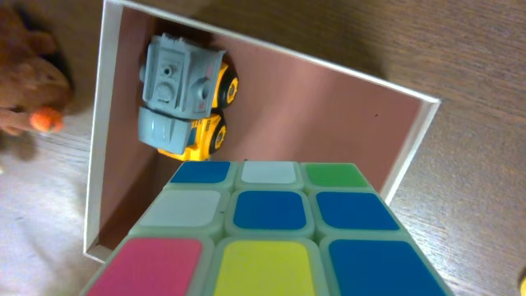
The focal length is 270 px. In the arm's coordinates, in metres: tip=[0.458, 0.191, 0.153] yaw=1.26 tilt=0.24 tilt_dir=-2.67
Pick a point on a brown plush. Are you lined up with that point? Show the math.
Brown plush: at (35, 89)
Going straight down, the gripper lands at: (291, 141)
Error right in the picture ~ -0.224 m
Error up in the picture ~ 0.047 m
Picture right, in the arm's axes = (cos(yaw), sin(yaw)) = (cos(1.26), sin(1.26)) = (0.306, 0.952)
Picture up, in the arm's axes = (-sin(yaw), cos(yaw)) = (-0.952, 0.306)
Move = error right * picture right + error up * picture up = -0.224 * (0.306, 0.952) + 0.047 * (-0.952, 0.306) = (-0.113, -0.199) m
Goal = tip + move = (0.458, 0.191) + (-0.113, -0.199) = (0.345, -0.008) m
Length of the move = sqrt((-0.113)**2 + (-0.199)**2) = 0.229 m
Lined up (within 0.02 m)? 0.229 >= 0.02, so no
